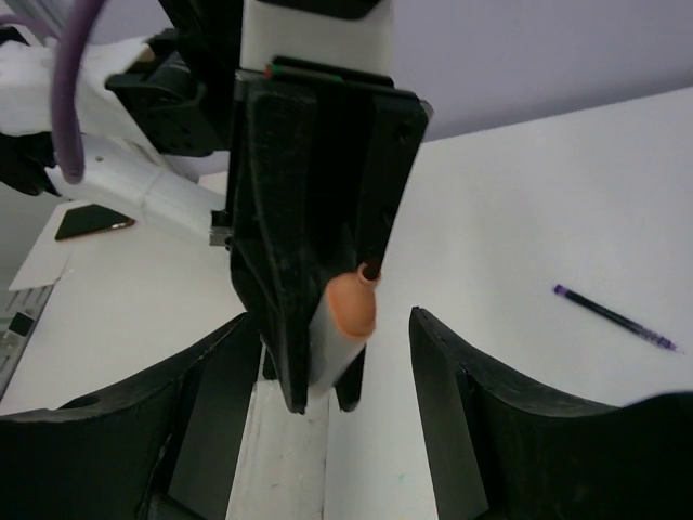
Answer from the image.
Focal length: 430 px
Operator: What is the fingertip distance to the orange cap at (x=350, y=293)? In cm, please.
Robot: 1.8 cm.
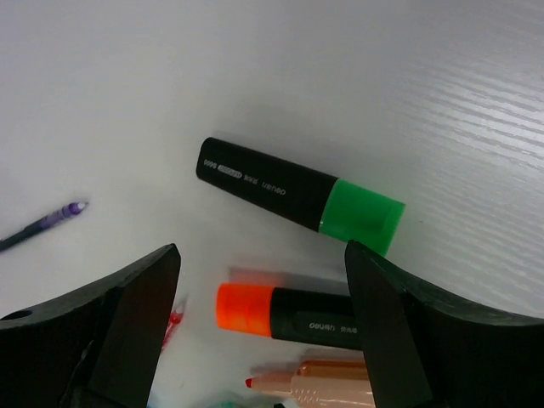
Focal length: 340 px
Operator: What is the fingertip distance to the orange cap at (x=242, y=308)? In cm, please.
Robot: 4.2 cm.
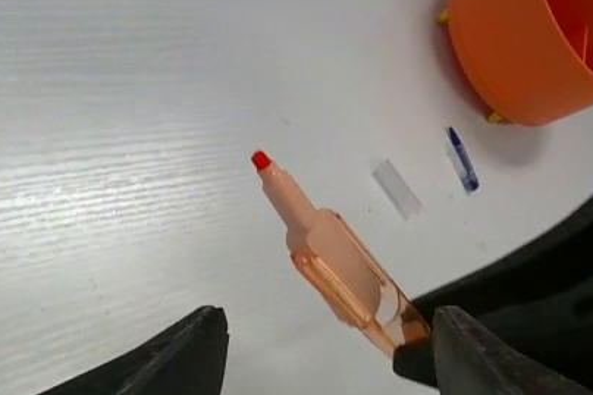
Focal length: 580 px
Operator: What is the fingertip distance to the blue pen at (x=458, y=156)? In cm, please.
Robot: 31.0 cm.
